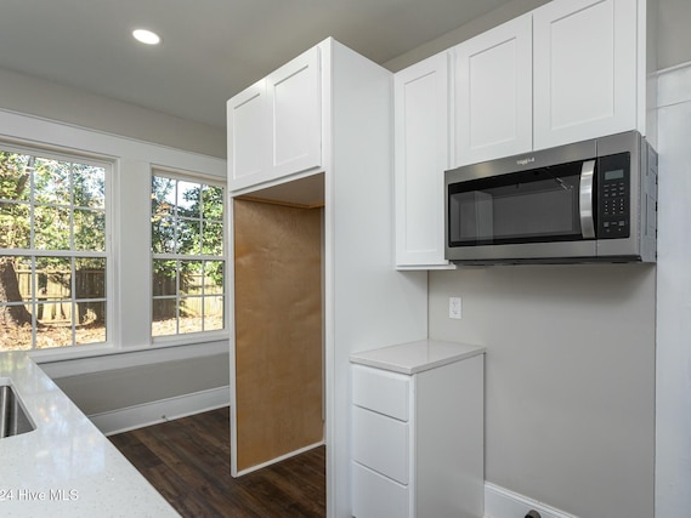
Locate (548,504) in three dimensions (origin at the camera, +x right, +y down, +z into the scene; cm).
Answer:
(101, 122, 202)

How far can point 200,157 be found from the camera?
4030 mm

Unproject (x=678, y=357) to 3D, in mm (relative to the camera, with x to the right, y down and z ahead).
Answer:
(1349, 398, 1630)

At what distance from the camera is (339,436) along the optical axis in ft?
6.51

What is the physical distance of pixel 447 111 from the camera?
204cm

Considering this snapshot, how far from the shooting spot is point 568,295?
76.7 inches

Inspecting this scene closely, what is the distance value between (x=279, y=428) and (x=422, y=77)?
243 centimetres

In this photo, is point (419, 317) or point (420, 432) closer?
point (420, 432)

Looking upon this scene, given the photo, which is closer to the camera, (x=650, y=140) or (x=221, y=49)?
(x=650, y=140)

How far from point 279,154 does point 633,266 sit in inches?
70.3

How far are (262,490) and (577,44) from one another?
280 cm

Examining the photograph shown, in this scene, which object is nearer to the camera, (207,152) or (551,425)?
(551,425)

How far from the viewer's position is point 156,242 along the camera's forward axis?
382cm

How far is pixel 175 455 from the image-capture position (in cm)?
298

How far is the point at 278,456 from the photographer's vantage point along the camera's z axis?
114 inches

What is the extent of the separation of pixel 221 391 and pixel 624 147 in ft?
12.5

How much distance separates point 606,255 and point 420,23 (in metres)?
1.71

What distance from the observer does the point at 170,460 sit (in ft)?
9.53

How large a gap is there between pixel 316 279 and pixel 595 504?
2.11m

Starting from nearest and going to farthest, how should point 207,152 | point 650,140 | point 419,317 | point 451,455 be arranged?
point 650,140 < point 451,455 < point 419,317 < point 207,152

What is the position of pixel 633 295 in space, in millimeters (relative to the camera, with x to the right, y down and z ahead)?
(1251, 158, 1754)

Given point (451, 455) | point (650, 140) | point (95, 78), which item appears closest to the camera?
point (650, 140)

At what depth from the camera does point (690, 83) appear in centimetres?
161
